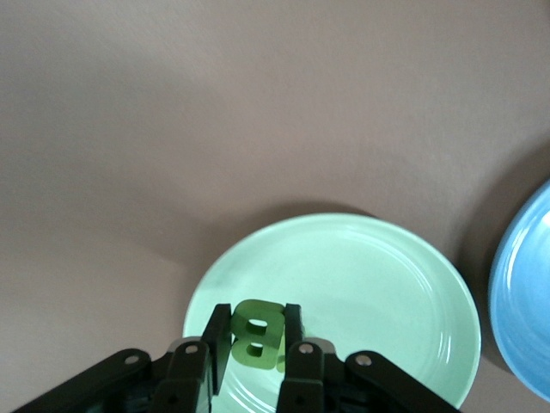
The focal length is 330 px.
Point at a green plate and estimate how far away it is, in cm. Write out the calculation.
Position in the image: (371, 286)
Endpoints: (216, 260), (480, 329)
Apparent span = sqrt((480 - 216)**2 + (329 - 260)**2) = 273 px
Real span ~ 17.5 cm
Distance = focal length * real span / apparent span = 330 * 17.5 / 273 = 21.2 cm
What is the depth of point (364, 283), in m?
0.234
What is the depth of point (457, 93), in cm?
20.6
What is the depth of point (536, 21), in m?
0.195
